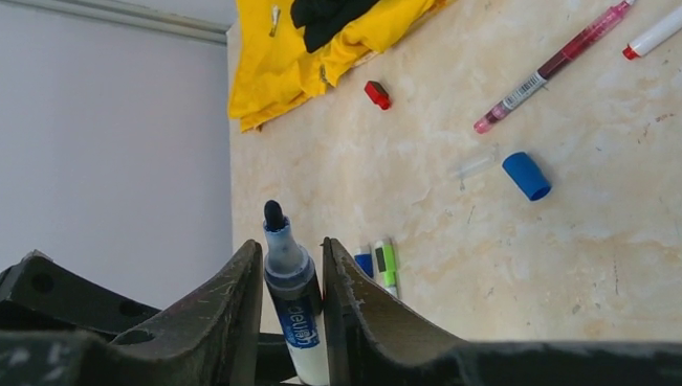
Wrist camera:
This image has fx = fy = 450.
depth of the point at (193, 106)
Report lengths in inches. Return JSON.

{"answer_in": 32.2}

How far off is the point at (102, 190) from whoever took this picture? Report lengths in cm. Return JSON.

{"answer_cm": 70.9}

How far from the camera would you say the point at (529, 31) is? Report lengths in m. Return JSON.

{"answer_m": 0.312}

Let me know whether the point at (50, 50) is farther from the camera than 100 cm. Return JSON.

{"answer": false}

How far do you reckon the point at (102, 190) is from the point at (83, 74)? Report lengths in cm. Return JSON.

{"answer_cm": 20.0}

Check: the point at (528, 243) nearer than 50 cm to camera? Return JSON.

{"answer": true}

